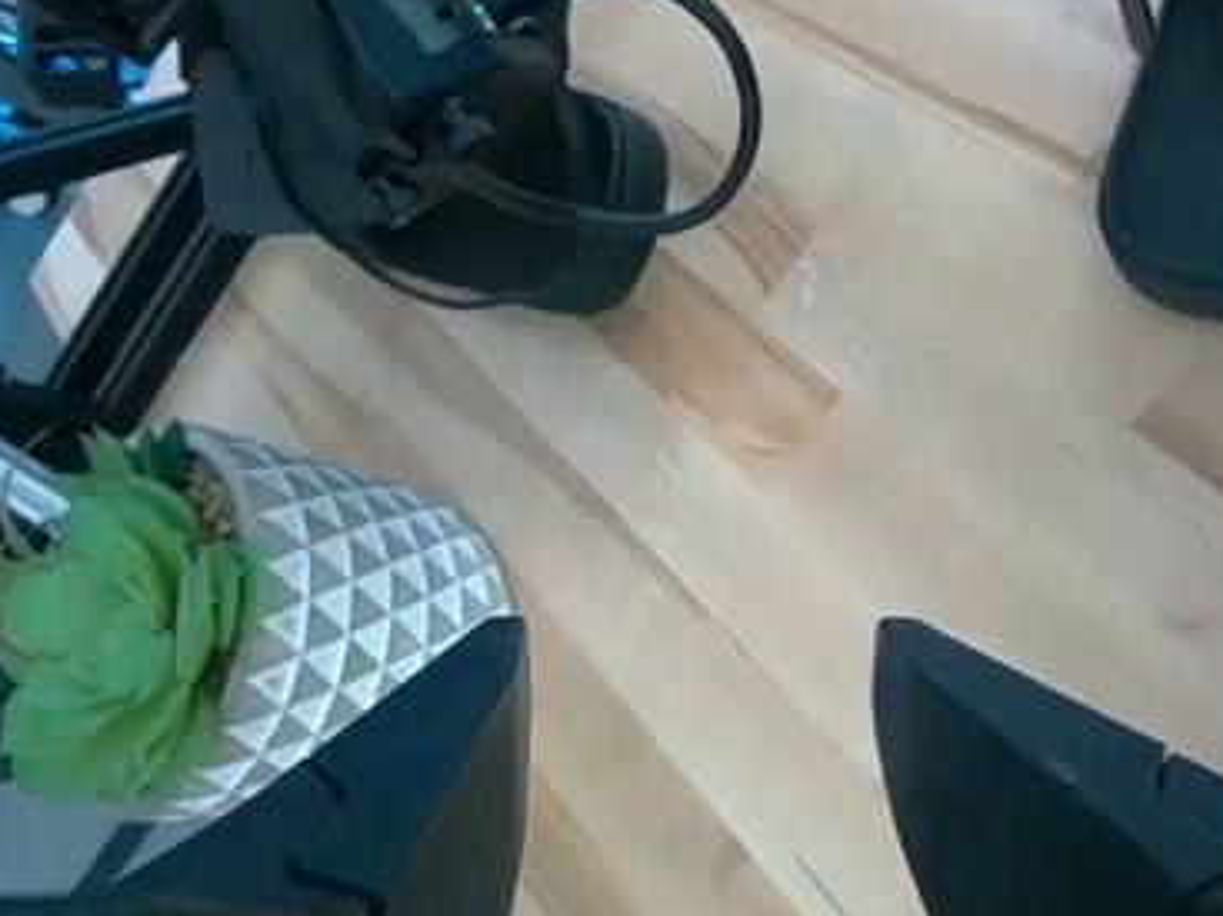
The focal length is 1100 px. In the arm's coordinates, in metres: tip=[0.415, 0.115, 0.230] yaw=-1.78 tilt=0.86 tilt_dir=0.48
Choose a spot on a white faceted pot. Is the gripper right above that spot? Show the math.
White faceted pot: at (351, 604)
Spot straight below the gripper: (1183, 734)
Error right in the image ≈ -0.220 m
Error up in the image ≈ 0.042 m
Image right, in the arm's axes = (cos(yaw), sin(yaw)) = (cos(-1.78), sin(-1.78)) = (-0.208, -0.978)
Image up, in the arm's axes = (-sin(yaw), cos(yaw)) = (0.978, -0.208)
Move = error right * image right + error up * image up = -0.220 * (-0.208, -0.978) + 0.042 * (0.978, -0.208) = (0.087, 0.206) m
Target = tip + move = (0.415, 0.115) + (0.087, 0.206) = (0.502, 0.321) m
Length of the move = sqrt(0.087^2 + 0.206^2) = 0.224 m
Lined up (within 0.02 m)? 0.224 >= 0.02, so no
